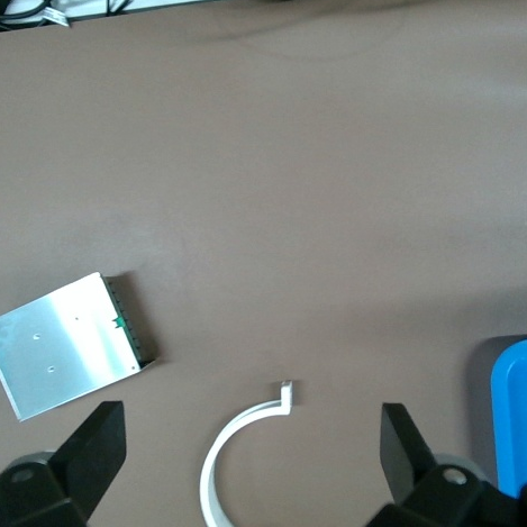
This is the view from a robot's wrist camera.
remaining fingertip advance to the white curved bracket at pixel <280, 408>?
0.225 meters

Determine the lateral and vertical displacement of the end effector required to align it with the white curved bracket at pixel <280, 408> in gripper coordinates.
0.010 meters to the right, 0.091 meters down

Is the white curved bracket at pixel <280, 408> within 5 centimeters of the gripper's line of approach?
no

